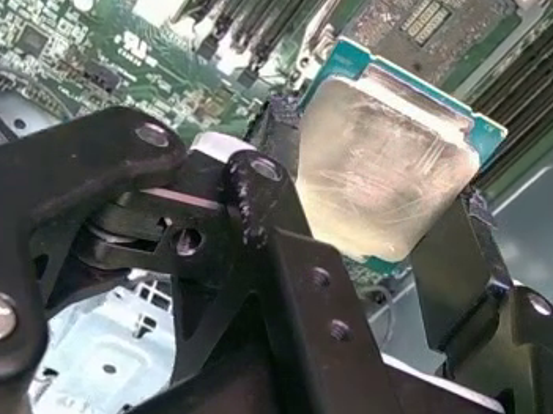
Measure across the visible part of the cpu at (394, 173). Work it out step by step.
Real size ≈ 4.1 cm
Opposite edges: (301, 119), (448, 204)
Size in pixels = √((448 - 301)² + (204 - 119)²) = 170 px
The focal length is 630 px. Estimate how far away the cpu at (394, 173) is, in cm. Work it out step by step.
Distance = focal length × real size / size in pixels = 630 × 4.1 / 170 = 15.2 cm
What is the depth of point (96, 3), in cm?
26.6
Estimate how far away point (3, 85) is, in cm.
28.9
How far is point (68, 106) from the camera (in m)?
0.294
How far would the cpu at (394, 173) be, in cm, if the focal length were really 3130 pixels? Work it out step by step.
Distance = focal length × real size / size in pixels = 3130 × 4.1 / 170 = 75.5 cm
